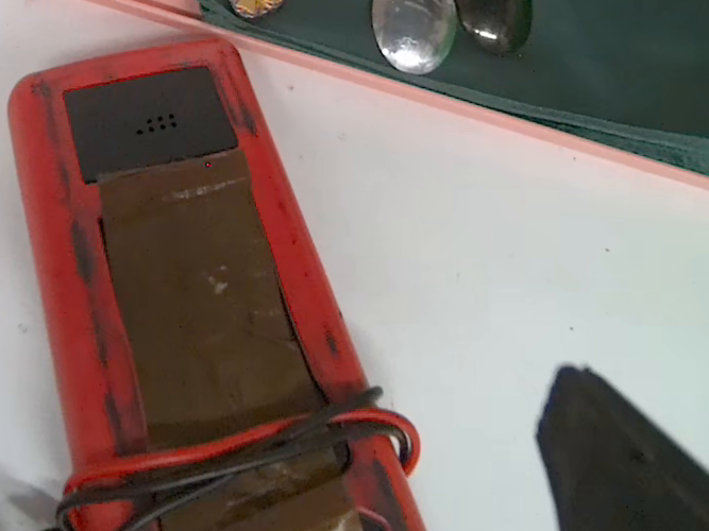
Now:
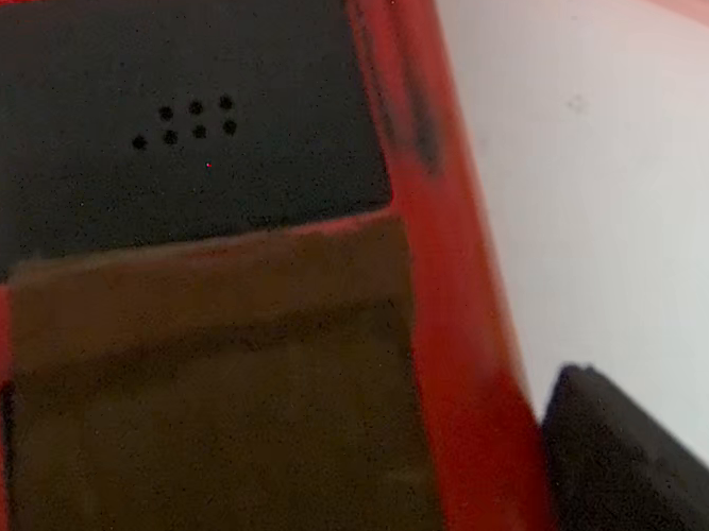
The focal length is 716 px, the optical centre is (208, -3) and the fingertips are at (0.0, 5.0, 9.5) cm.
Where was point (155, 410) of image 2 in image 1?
[156, 223]
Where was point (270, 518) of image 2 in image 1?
[205, 257]
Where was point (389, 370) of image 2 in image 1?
[246, 204]
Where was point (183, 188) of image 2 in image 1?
[159, 146]
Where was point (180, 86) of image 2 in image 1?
[153, 111]
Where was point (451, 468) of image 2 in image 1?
[272, 236]
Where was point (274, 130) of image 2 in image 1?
[191, 124]
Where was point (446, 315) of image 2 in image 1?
[264, 182]
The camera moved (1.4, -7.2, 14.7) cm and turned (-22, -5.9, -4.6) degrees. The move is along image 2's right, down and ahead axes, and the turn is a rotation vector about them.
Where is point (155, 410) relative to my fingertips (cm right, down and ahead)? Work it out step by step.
In image 1: (156, 223)
Lens distortion: small
Without the rotation = (156, 223) rotated by (22, 5.9, 4.6) degrees = (225, -61)
Shift in y = -61 - 410 = -471 px
Pixels from centre = -61 - (-3) = -58 px
Depth = (focal length * move down - pixels from centre * move ahead) / shift = (716 * (-7.2) - (-58) * 14.7) / (-471) = (-5155.2 - (-852.6)) / (-471) = -4302.6 / (-471) = 9.1 cm
Right of the camera: about -0.7 cm
Down from the camera: about 5.0 cm
Offset = (right, down, depth) - fingertips = (-0.7, 5.0, 9.1) - (0.0, 5.0, 9.5) = (-0.7, 0.0, -0.4) cm
Between the fingers? yes
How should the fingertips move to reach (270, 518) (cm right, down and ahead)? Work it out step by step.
In image 1: (205, 257)
Lens distortion: small
Without the rotation = (205, 257) rotated by (22, 5.9, 4.6) degrees = (269, -26)
Shift in y = -26 - 518 = -544 px
Pixels from centre = -26 - (-3) = -23 px
Depth = (focal length * move down - pixels from centre * move ahead) / shift = (716 * (-7.2) - (-23) * 14.7) / (-544) = (-5155.2 - (-338.1)) / (-544) = -4817.1 / (-544) = 8.9 cm
Right of the camera: about 0.8 cm
Down from the camera: about 6.1 cm
Offset = (right, down, depth) - fingertips = (0.8, 6.1, 8.9) - (0.0, 5.0, 9.5) = (0.8, 1.1, -0.6) cm
Between the fingers? yes
